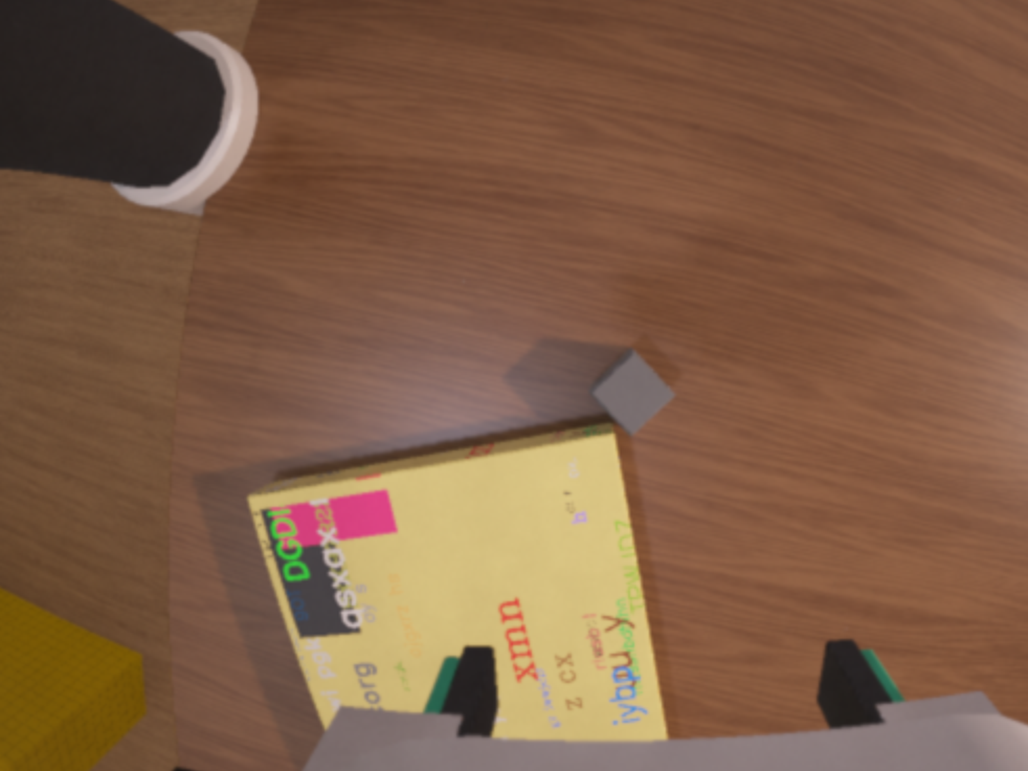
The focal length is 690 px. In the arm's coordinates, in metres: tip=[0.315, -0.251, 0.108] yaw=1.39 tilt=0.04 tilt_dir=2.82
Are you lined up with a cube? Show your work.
Cube: pixel (631, 392)
Spot straight below the gripper: (621, 440)
Gap right in the picture ≈ 0.003 m
Gap up in the picture ≈ 0.025 m
Picture right, in the arm's axes = (cos(yaw), sin(yaw)) = (cos(1.39), sin(1.39)) = (0.180, 0.984)
Picture up, in the arm's axes = (-sin(yaw), cos(yaw)) = (-0.984, 0.180)
Move = gap right × picture right + gap up × picture up = 0.003 × (0.180, 0.984) + 0.025 × (-0.984, 0.180) = (-0.024, 0.007) m
Target = tip + move = (0.315, -0.251) + (-0.024, 0.007) = (0.291, -0.244) m
Distance to move = √((-0.024)² + 0.007²) = 0.025 m
Lined up (within 0.02 m)? 0.025 ≥ 0.02, so no
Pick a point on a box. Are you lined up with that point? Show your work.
Box: pixel (470, 577)
Spot straight below the gripper: (621, 440)
Gap right in the picture ≈ -0.067 m
Gap up in the picture ≈ -0.055 m
Picture right, in the arm's axes = (cos(yaw), sin(yaw)) = (cos(1.39), sin(1.39)) = (0.180, 0.984)
Picture up, in the arm's axes = (-sin(yaw), cos(yaw)) = (-0.984, 0.180)
Move = gap right × picture right + gap up × picture up = -0.067 × (0.180, 0.984) + (-0.055) × (-0.984, 0.180) = (0.042, -0.076) m
Target = tip + move = (0.315, -0.251) + (0.042, -0.076) = (0.357, -0.327) m
Distance to move = √(0.042² + (-0.076)²) = 0.087 m
Lined up (within 0.02 m)? 0.087 ≥ 0.02, so no
